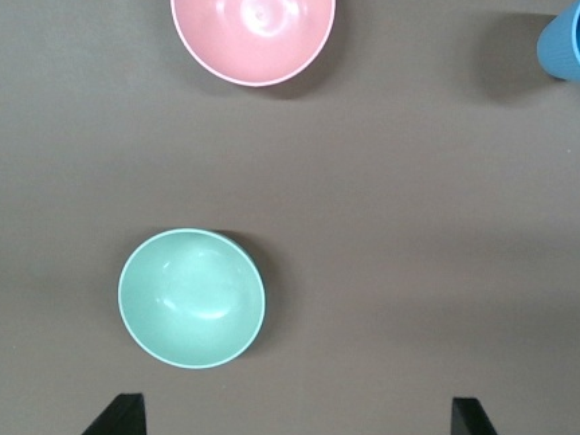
Is the blue bowl at [192, 294] small enough across to fit a 21 centimeters opening? Answer: Yep.
What's the range from the camera to the blue bowl at [192, 294]? A rough figure will do. Answer: 52 centimeters.
